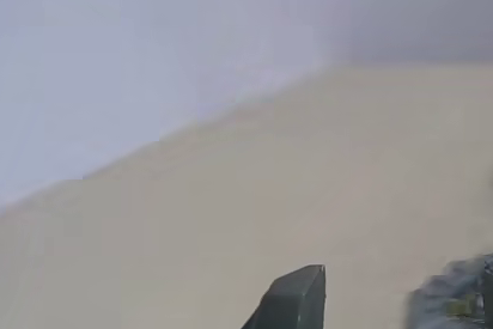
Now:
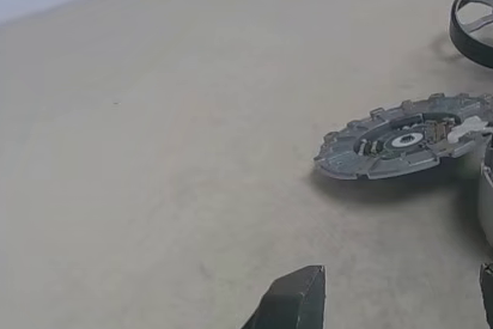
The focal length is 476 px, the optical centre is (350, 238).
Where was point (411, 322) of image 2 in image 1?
out of view
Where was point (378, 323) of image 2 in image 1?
out of view
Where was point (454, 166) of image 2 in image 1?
out of view
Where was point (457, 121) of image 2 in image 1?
out of view
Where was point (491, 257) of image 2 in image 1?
out of view
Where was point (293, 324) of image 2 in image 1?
on the gripper
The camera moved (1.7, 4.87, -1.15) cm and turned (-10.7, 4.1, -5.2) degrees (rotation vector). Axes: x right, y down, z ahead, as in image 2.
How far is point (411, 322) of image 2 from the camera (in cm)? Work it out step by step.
Same point in image 1: out of view, so can't triangulate
Depth ≈ 13.9 cm
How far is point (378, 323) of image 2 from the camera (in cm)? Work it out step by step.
Same point in image 1: out of view, so can't triangulate
Depth ≈ 14.0 cm
